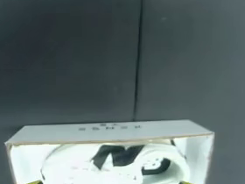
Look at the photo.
<question>Camera-to-boxed shoe @ column 117, row 165 range? In cm, please. A rough figure will do.</question>
<answer>about 31 cm</answer>
<question>Give me the range from the camera to point column 55, row 35. In cm, please. A rough figure will do.</question>
<answer>about 35 cm</answer>
<question>So how far away from us is point column 166, row 123 in this picture? In cm, please. A rough figure will do.</question>
<answer>about 38 cm</answer>
<question>which one closer to camera, point column 224, row 132 or point column 43, row 41?</question>
<answer>point column 43, row 41</answer>
<question>What's the depth to point column 48, row 1? In cm, please. A rough figure will do.</question>
<answer>about 34 cm</answer>
<question>In the actual world, the boxed shoe @ column 117, row 165 is how far from point column 166, row 123? In cm, please. A rough figure will do.</question>
<answer>about 14 cm</answer>
<question>Any idea how far point column 43, row 41 is from point column 188, row 157? In cm, please. A rough figure will do.</question>
<answer>about 39 cm</answer>
